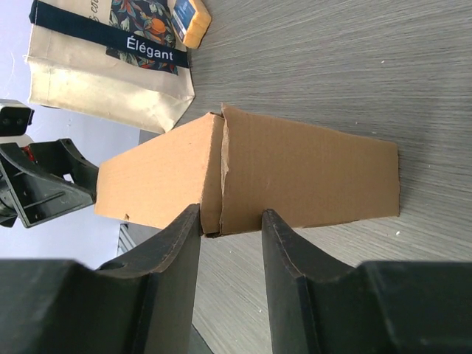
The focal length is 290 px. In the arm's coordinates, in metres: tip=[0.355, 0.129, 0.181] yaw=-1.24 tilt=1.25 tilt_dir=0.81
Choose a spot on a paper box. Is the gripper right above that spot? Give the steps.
Paper box: pixel (238, 162)
Where the gripper would land: (389, 214)
Error right in the picture: about 0.012 m (as if seen from straight overhead; perspective puts the point's pixel left of the landing spot)
Error up in the picture: about 0.023 m
Picture right, in the arm's axes = (cos(yaw), sin(yaw)) = (cos(-1.24), sin(-1.24)) = (0.325, -0.946)
Picture up, in the arm's axes = (-sin(yaw), cos(yaw)) = (0.946, 0.325)
Move = error right * picture right + error up * picture up = 0.012 * (0.325, -0.946) + 0.023 * (0.946, 0.325) = (0.026, -0.004) m
Goal = tip + move = (0.355, 0.129) + (0.026, -0.004) = (0.381, 0.125) m
Distance to move = sqrt(0.026^2 + (-0.004)^2) = 0.026 m
Lined up (within 0.02 m)? 0.026 >= 0.02, so no
